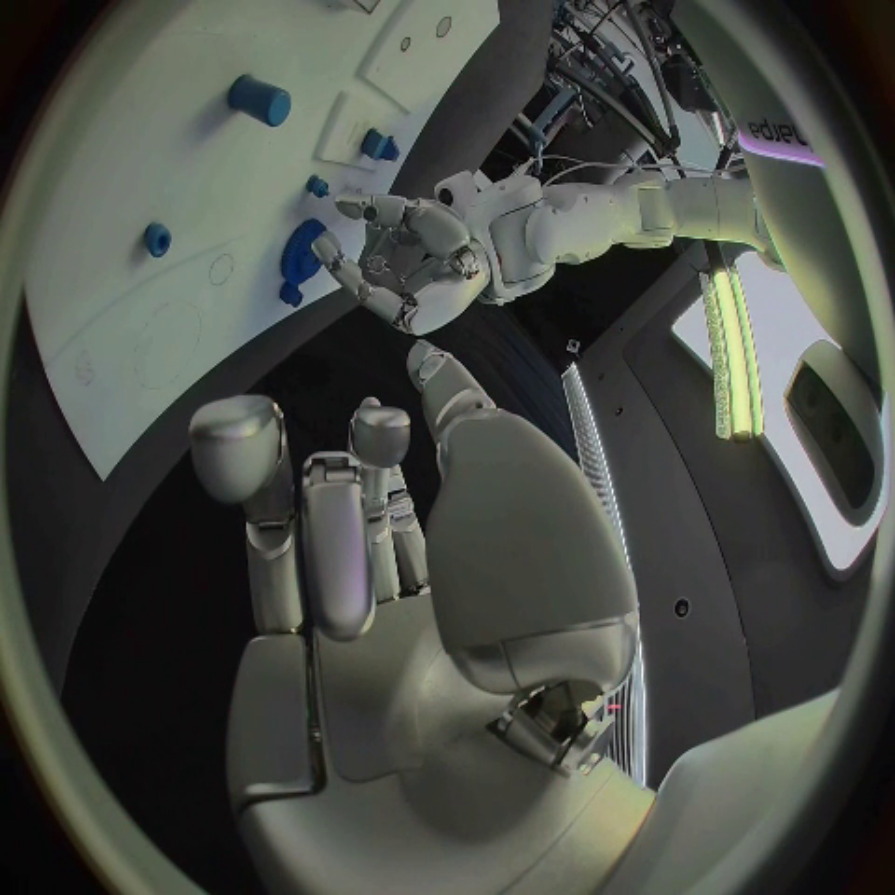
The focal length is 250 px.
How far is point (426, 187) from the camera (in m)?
0.37
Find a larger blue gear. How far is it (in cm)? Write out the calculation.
Position in the image: (297, 265)
Endpoints: (297, 285), (307, 220)
Size in the image = sqrt((307 - 297)^2 + (285 - 220)^2) = 66 px
True size: about 5.6 cm
Distance from the camera = focal length * true size / size in the image = 250 * 5.6 / 66 = 21.2 cm
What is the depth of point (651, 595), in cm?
104.2
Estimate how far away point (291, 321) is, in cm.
30.2
